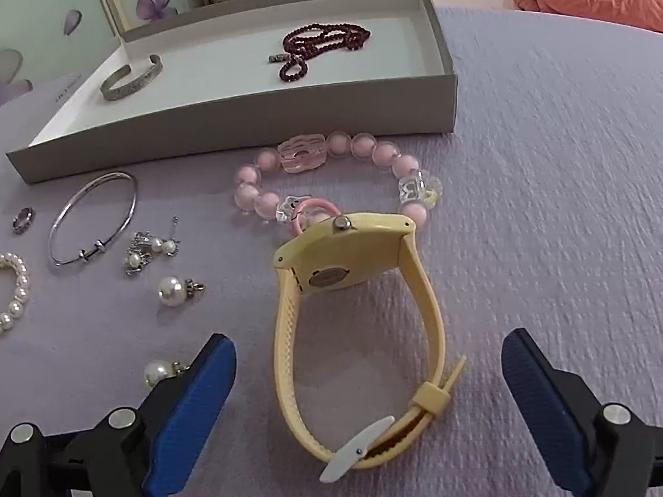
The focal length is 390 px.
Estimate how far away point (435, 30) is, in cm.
22.7
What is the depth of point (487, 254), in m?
0.15
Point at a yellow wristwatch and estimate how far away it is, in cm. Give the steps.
Position in the image: (347, 250)
Edges: (273, 371), (439, 309)
Apparent size = √((439 − 273)² + (371 − 309)²) = 177 px
True size ≈ 5.1 cm
Distance from the camera = focal length × true size / apparent size = 390 × 5.1 / 177 = 11.2 cm
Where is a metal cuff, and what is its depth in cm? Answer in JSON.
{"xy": [153, 72], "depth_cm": 29.1}
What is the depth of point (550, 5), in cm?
84.1
